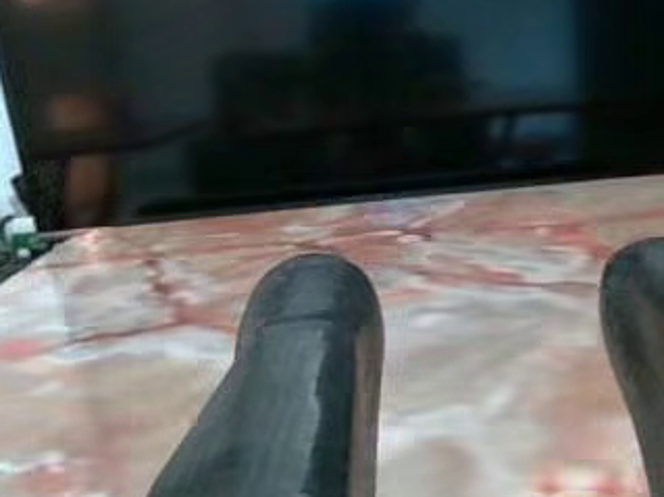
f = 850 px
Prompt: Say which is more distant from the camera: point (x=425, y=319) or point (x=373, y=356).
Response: point (x=425, y=319)

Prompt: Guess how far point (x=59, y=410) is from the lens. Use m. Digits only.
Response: 0.448

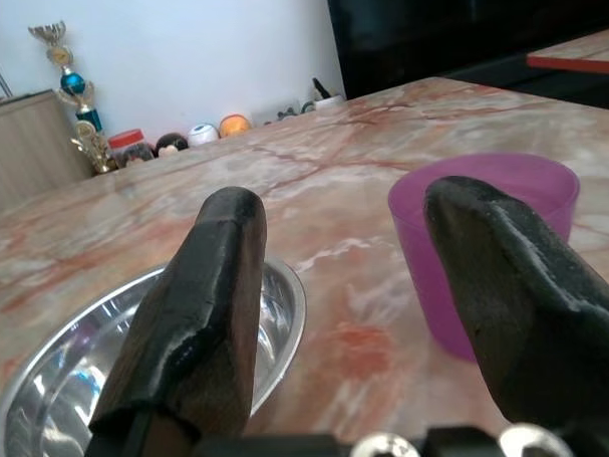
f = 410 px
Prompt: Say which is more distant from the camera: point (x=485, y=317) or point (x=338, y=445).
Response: point (x=485, y=317)

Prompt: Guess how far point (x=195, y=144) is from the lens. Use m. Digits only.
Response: 1.367

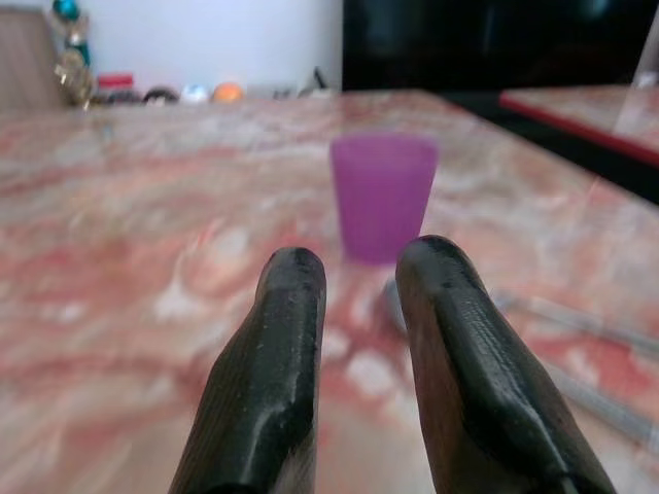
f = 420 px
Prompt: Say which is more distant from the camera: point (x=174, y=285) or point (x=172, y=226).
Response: point (x=172, y=226)

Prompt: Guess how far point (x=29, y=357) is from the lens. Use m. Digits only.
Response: 0.221

